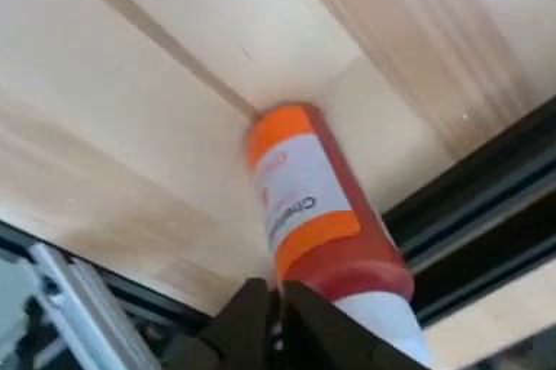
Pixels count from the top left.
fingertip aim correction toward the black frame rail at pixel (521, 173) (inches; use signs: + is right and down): +4.2, -0.3
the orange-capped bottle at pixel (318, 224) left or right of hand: right
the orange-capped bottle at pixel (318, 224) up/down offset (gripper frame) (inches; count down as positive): -0.4
